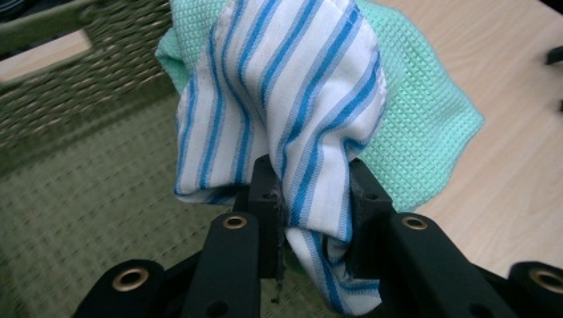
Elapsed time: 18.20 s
Checking: how far is the striped cloth seen at (279, 111) from my camera right now, in mm?
=> 84 mm.
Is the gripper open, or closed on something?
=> Closed on a cloth
I want to know how far the surface at (272, 155) is from the camera. Give it in mm.
=> 87 mm.
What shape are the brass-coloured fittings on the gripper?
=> Round, like rings
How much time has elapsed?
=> 18.20 s
The surface at (33, 270) vs the surface at (207, 93): how much deeper into the scene is the first, in mm?
=> 150 mm.
Is the surface at (97, 68) less than 200 mm out from the lens?
=> Nope.
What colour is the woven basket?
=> Olive green
